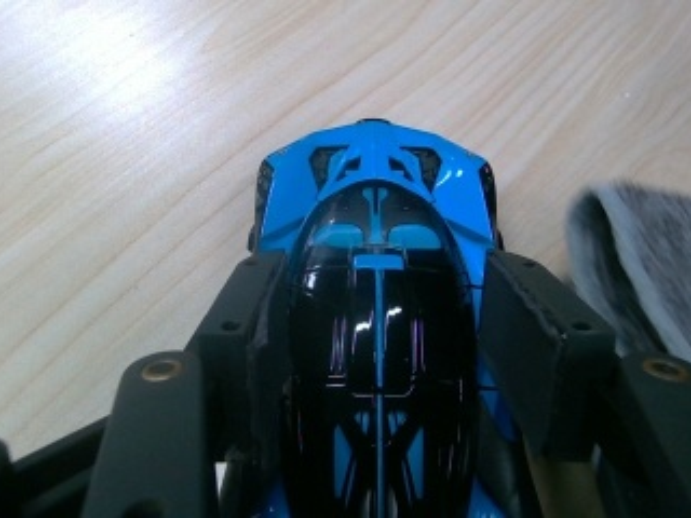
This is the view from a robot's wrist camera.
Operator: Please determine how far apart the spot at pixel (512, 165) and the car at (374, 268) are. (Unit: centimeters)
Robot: 9.5 centimetres
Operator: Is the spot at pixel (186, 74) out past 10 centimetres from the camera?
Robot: yes
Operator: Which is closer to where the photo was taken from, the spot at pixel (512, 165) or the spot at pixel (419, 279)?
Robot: the spot at pixel (419, 279)
